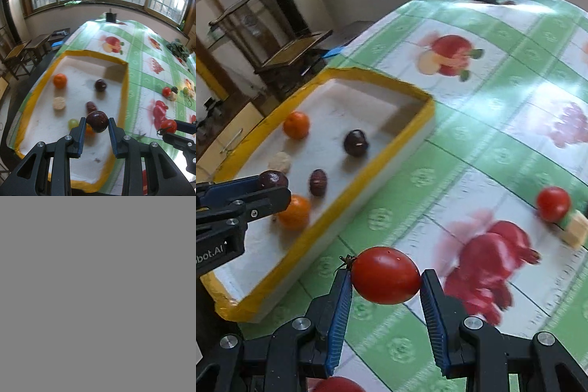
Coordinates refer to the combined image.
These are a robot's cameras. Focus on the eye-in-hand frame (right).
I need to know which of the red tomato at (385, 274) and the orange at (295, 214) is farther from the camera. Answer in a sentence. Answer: Ranking the red tomato at (385, 274) and the orange at (295, 214) by depth, the farther comes out as the orange.
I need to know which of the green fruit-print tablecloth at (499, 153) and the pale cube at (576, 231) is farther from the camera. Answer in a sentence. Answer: Ranking the green fruit-print tablecloth at (499, 153) and the pale cube at (576, 231) by depth, the farther comes out as the green fruit-print tablecloth.
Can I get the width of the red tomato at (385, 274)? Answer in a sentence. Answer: The red tomato at (385, 274) is approximately 3.1 centimetres in width.
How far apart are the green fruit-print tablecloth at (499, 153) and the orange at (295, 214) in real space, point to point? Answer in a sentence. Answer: The estimated distance from the orange at (295, 214) to the green fruit-print tablecloth at (499, 153) is 21.1 centimetres.
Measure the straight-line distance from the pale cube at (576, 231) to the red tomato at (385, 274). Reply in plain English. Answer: Straight-line distance, the pale cube at (576, 231) to the red tomato at (385, 274): 15.5 centimetres.
